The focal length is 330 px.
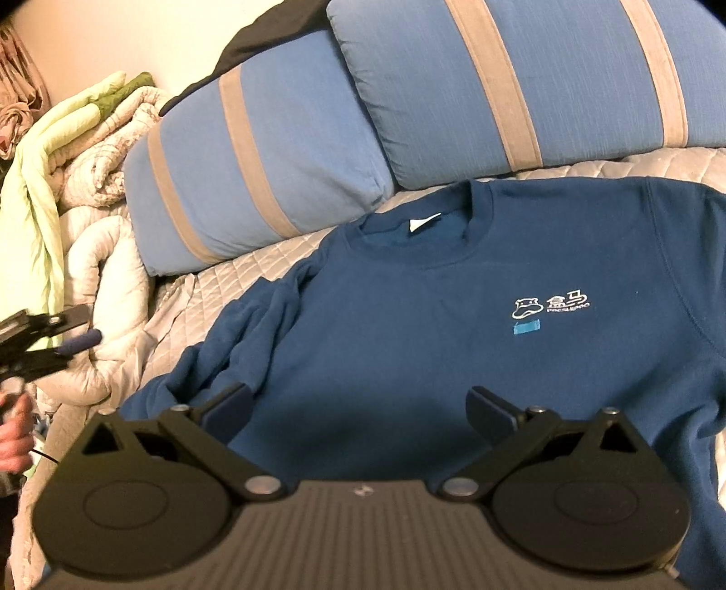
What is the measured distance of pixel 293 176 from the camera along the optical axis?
1.539ft

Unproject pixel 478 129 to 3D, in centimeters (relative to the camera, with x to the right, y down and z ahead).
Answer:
(14.2, -21.3, 34.8)

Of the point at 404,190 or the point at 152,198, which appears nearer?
the point at 404,190

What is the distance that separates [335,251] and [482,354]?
234 mm

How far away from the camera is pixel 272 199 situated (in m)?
0.50

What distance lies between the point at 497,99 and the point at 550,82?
71 millimetres

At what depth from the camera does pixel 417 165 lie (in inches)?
16.45

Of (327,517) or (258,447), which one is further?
(258,447)

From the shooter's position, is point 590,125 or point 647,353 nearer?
point 647,353

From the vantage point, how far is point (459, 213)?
0.36 m

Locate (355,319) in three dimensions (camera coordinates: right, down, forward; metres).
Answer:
(-0.004, 0.011, 0.320)

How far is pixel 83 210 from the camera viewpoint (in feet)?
1.88

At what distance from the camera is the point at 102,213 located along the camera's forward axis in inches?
24.13

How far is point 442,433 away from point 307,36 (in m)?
0.54

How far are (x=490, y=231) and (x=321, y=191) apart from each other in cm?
26.0

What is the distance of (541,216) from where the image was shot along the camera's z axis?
0.951 feet

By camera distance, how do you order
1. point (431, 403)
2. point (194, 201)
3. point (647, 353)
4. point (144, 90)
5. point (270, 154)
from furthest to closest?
point (144, 90) → point (194, 201) → point (270, 154) → point (431, 403) → point (647, 353)

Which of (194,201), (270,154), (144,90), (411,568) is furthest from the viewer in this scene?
(144,90)

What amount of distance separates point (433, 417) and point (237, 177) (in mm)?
470

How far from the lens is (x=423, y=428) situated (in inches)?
8.51

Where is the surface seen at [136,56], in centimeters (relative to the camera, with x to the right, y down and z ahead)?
(-71.2, -79.7, 66.9)

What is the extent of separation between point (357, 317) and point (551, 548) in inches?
11.29

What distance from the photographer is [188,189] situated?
53.1 cm
